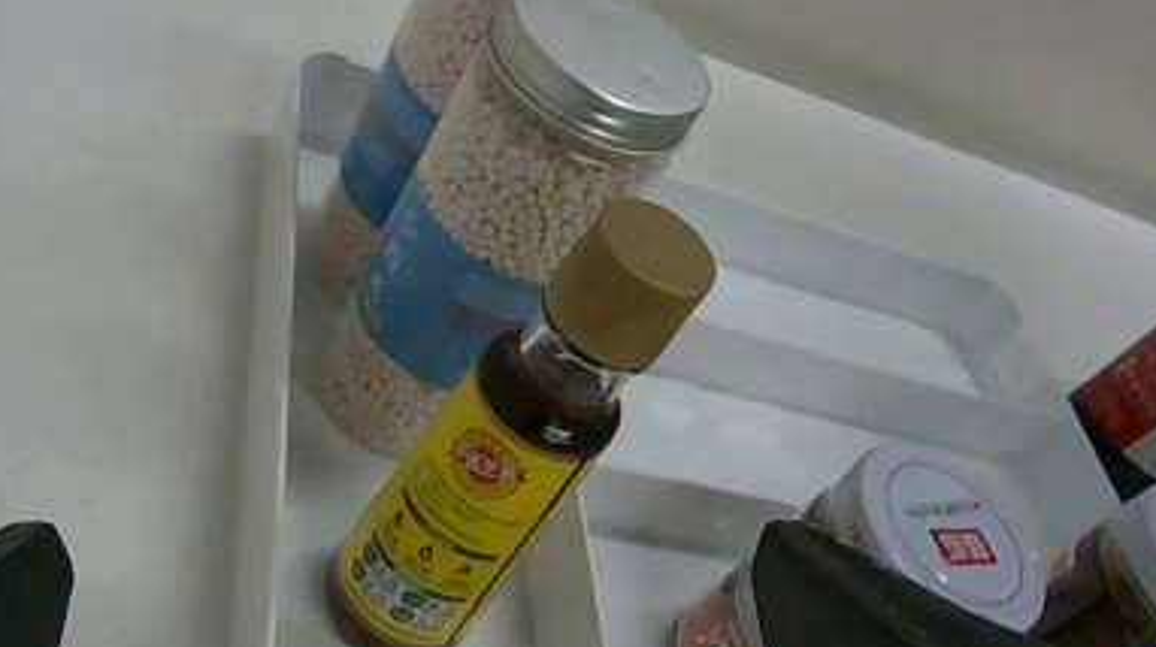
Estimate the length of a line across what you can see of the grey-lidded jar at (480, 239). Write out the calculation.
Actual span ≈ 15.4 cm
Endpoints: (351, 433), (640, 0)
Span in pixels = √((640 − 351)² + (433 − 0)²) = 521 px
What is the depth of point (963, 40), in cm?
69.7
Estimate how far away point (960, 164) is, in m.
0.709
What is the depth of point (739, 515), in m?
0.399
